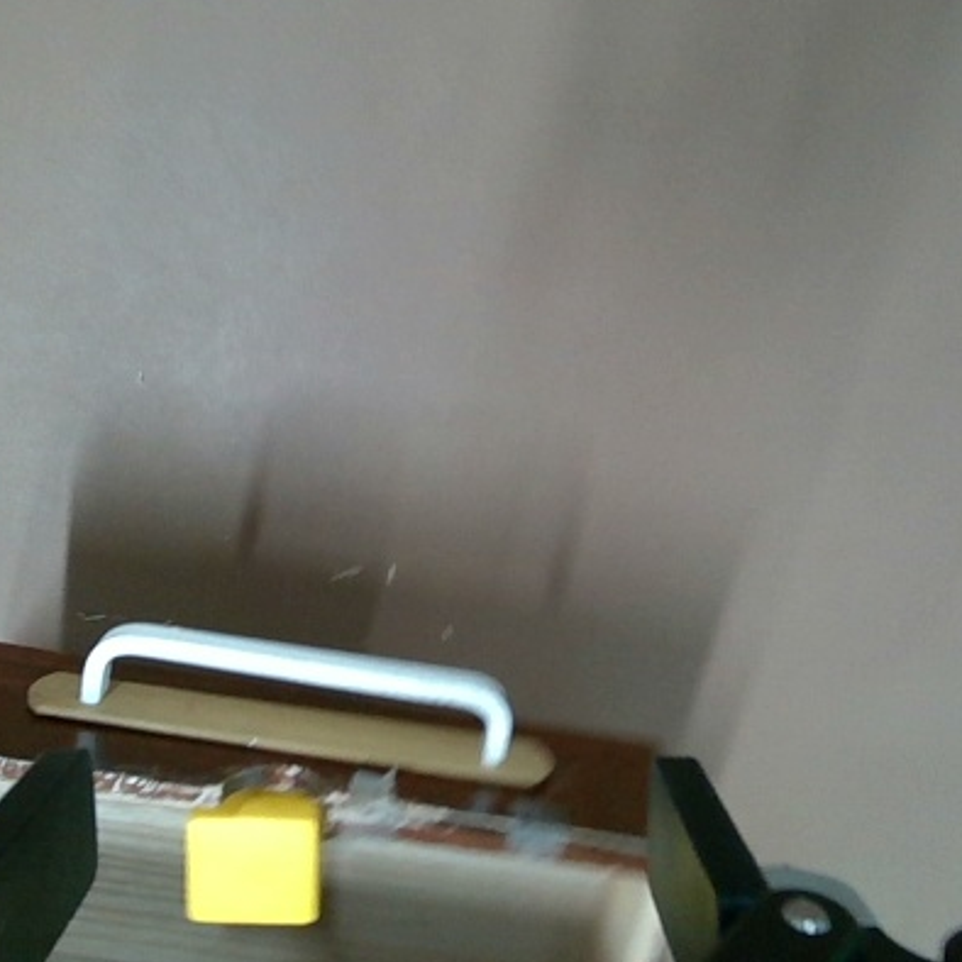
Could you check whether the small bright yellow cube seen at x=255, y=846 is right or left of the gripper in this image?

left

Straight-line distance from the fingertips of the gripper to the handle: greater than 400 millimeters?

no

